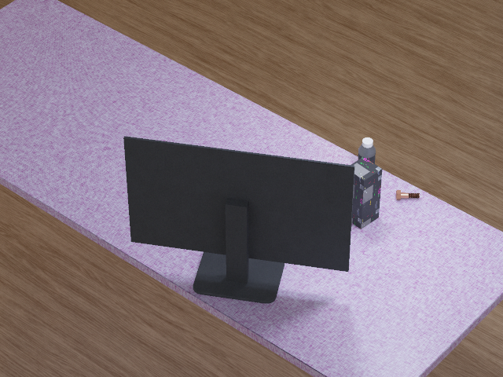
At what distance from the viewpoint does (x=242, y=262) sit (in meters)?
4.012

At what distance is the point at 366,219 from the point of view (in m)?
4.222

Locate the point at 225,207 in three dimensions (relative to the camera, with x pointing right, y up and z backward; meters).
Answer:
(-0.064, -0.048, -3.895)

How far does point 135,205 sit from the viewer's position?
3.989 metres

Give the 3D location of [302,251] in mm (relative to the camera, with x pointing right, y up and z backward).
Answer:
(132, -162, -3981)

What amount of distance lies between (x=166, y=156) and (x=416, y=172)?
1763 millimetres

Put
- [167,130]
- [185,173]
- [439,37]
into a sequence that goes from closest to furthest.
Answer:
[185,173] < [167,130] < [439,37]

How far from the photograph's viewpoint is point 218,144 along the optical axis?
4494mm

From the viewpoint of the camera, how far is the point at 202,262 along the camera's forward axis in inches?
162.15

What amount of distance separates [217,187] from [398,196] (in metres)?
0.641

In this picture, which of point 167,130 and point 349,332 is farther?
point 167,130

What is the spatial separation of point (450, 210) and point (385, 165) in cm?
118.8

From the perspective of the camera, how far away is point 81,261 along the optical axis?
5.107 meters

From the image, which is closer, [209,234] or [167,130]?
[209,234]

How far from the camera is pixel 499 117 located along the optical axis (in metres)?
5.662

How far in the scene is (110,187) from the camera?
171.55 inches

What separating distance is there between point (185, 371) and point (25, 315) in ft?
1.847

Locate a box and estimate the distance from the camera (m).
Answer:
(366,192), 4.150 m
